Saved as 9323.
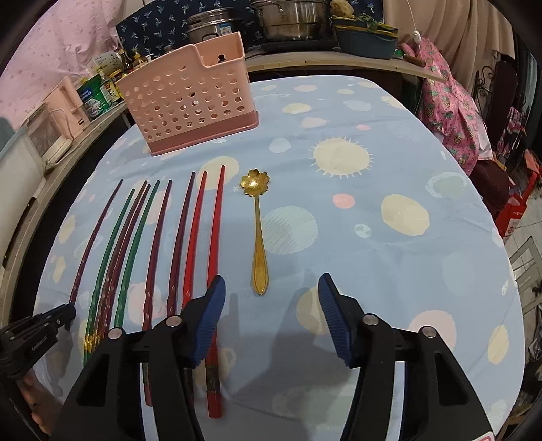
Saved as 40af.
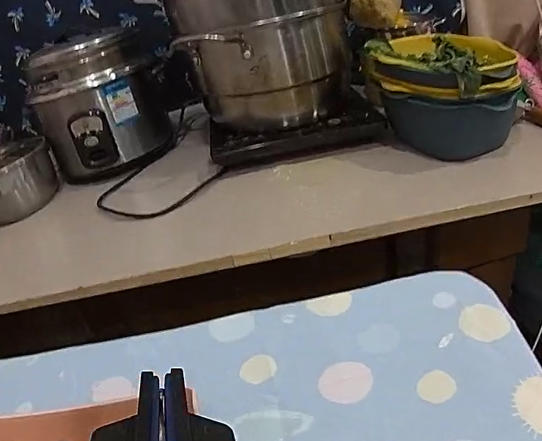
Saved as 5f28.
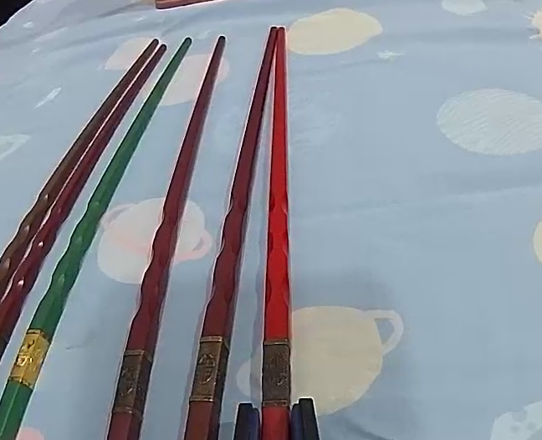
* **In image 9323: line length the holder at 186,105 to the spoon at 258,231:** 207 mm.
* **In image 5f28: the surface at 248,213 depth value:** 181 mm.
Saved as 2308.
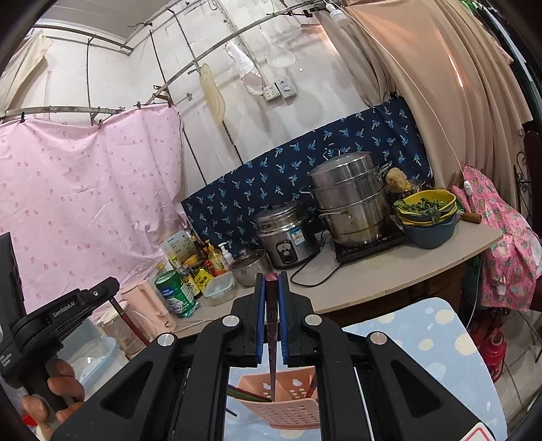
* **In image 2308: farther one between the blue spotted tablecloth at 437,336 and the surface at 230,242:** The surface at 230,242.
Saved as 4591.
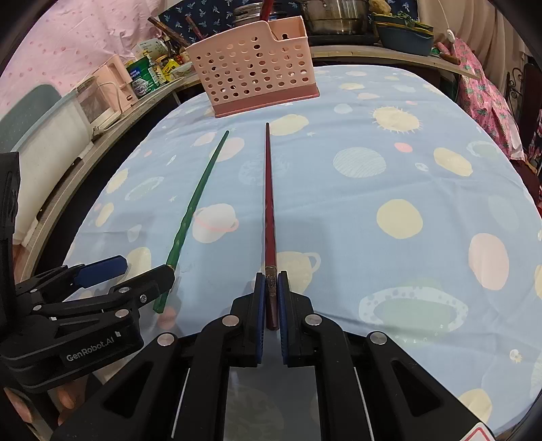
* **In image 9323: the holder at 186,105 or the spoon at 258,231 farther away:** The holder.
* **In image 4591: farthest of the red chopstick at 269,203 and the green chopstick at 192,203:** The green chopstick.
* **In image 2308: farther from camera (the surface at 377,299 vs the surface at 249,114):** The surface at 249,114.
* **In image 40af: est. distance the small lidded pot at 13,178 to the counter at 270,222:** 478 mm.
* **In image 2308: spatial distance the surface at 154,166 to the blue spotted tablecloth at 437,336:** 1395 mm.
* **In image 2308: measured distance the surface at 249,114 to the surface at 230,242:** 809 mm.
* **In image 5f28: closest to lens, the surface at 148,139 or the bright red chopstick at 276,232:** The bright red chopstick at 276,232.
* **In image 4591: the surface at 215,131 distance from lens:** 283 mm.
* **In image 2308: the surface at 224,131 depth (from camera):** 1173 mm.
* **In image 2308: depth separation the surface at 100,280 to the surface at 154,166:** 401 mm.
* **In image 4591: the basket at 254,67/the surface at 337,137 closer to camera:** The surface at 337,137.
